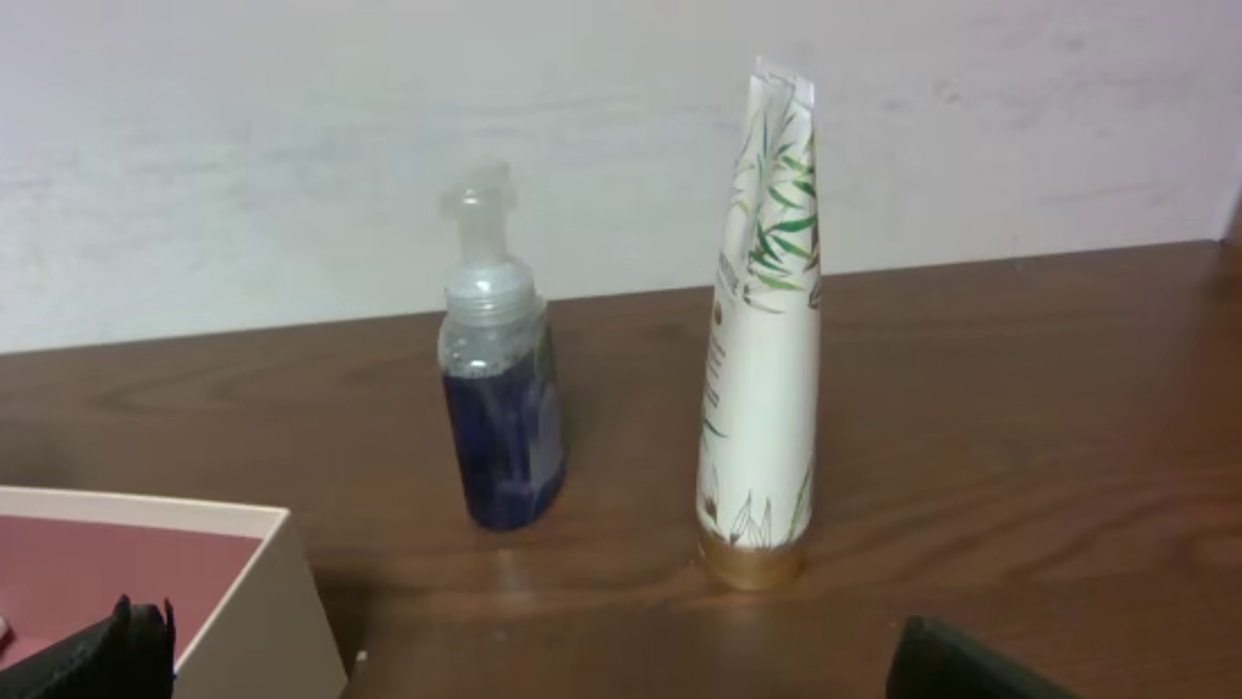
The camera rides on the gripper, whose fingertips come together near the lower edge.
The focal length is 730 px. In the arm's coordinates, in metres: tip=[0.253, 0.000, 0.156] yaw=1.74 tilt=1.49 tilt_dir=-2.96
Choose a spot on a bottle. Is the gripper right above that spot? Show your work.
Bottle: at (497, 350)
Where the gripper would land: below the picture
Offset right in the picture ≈ -0.024 m
Offset up in the picture ≈ 0.230 m
Picture right, in the arm's axes = (cos(yaw), sin(yaw)) = (cos(1.74), sin(1.74)) = (-0.168, 0.986)
Picture up, in the arm's axes = (-sin(yaw), cos(yaw)) = (-0.986, -0.168)
Move = offset right × picture right + offset up × picture up = -0.024 × (-0.168, 0.986) + 0.230 × (-0.986, -0.168) = (-0.223, -0.062) m
Target = tip + move = (0.253, 0.000) + (-0.223, -0.062) = (0.030, -0.062) m
Distance to move = √((-0.223)² + (-0.062)²) = 0.231 m
Lined up (within 0.02 m)? 0.231 ≥ 0.02, so no
